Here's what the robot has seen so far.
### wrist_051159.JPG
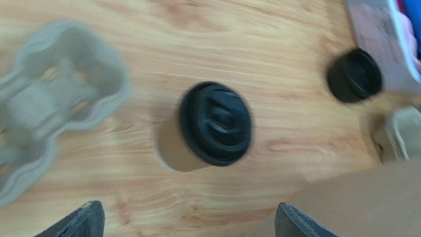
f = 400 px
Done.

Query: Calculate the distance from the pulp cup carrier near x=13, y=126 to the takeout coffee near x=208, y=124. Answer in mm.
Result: 181 mm
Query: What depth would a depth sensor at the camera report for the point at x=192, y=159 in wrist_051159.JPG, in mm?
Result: 403 mm
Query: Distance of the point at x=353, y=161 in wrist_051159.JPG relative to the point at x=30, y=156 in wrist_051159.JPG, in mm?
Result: 511 mm
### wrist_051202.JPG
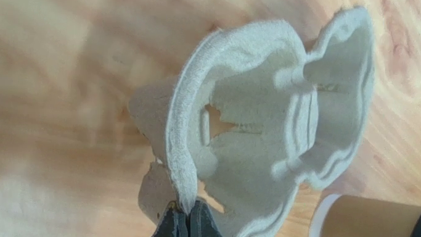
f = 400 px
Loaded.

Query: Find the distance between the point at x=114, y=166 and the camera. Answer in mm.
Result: 199 mm
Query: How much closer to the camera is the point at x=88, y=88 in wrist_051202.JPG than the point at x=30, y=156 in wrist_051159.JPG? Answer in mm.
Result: 178 mm
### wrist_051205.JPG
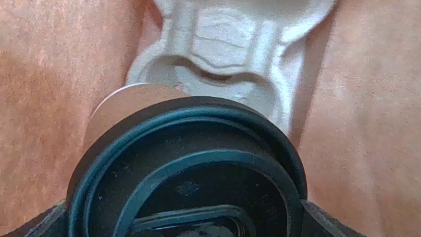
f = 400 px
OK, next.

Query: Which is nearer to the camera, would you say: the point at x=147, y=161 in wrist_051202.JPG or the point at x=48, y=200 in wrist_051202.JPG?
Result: the point at x=48, y=200 in wrist_051202.JPG
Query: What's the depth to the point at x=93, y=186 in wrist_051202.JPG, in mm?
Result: 191 mm
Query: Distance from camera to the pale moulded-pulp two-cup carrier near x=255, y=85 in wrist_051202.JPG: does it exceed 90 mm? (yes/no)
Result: yes
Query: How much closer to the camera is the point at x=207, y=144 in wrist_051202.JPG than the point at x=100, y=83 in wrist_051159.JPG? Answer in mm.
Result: 232 mm
